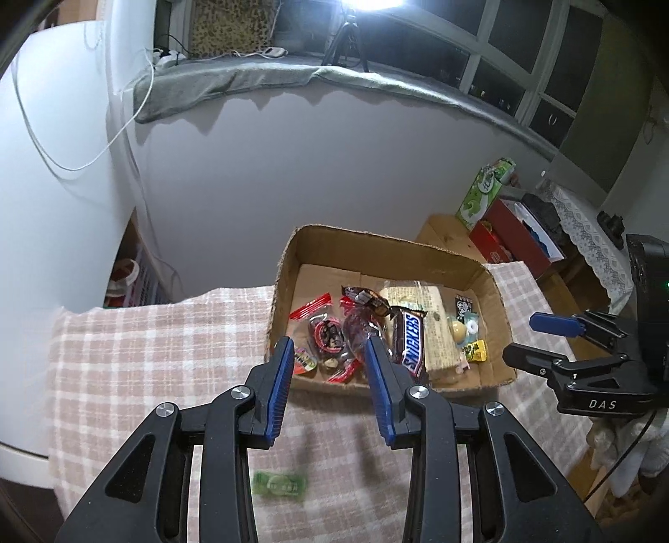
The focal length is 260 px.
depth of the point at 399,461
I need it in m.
About 0.201 meters from the camera.

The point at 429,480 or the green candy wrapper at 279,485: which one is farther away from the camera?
I think the green candy wrapper at 279,485.

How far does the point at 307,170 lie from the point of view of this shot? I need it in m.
That's 0.634 meters.

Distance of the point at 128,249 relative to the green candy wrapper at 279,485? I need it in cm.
Roughly 72.9 centimeters.

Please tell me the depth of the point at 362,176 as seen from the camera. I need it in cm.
The depth is 69.3 centimeters.

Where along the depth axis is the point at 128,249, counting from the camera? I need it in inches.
Looks like 22.8 inches.

